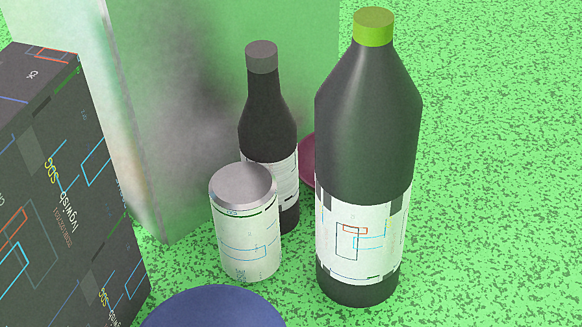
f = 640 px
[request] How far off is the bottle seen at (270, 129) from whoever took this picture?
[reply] approximately 61.9 cm
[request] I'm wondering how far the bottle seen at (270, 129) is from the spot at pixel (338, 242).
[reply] approximately 12.7 cm
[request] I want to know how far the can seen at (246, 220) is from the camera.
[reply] approximately 60.3 cm
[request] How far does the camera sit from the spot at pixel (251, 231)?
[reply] approximately 61.5 cm
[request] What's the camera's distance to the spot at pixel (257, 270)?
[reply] approximately 65.9 cm
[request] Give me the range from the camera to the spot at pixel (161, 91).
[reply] approximately 59.1 cm
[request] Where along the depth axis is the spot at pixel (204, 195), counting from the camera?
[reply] approximately 71.5 cm
